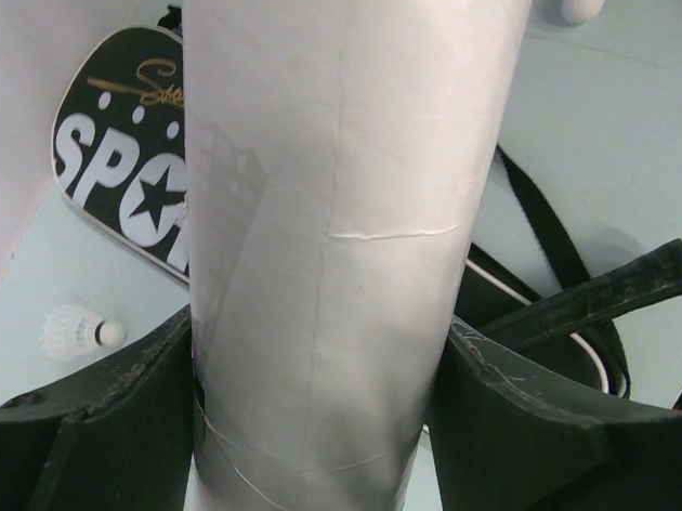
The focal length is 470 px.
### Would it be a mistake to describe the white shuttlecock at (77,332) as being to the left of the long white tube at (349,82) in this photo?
No

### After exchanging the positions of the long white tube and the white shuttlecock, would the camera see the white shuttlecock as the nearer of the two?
Yes

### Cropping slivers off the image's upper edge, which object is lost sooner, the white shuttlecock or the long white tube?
The long white tube

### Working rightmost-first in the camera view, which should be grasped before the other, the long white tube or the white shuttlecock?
The long white tube

